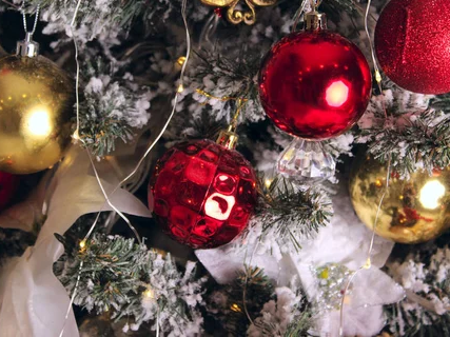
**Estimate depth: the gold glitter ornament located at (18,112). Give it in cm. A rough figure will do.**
Approx. 45 centimetres

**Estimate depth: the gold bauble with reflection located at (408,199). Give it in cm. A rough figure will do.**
Approx. 46 centimetres

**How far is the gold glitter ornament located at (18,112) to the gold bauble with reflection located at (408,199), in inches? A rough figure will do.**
Approx. 8 inches

